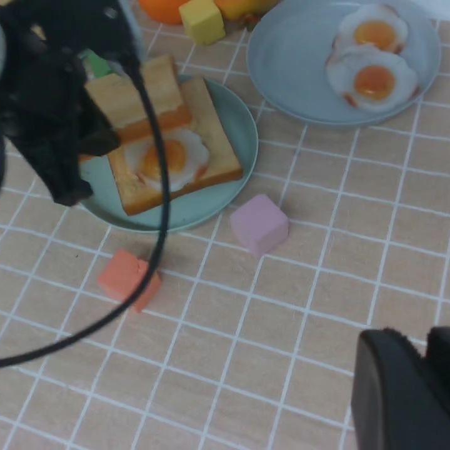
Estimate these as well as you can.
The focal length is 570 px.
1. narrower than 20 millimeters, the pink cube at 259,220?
Nope
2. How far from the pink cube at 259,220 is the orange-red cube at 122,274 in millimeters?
122
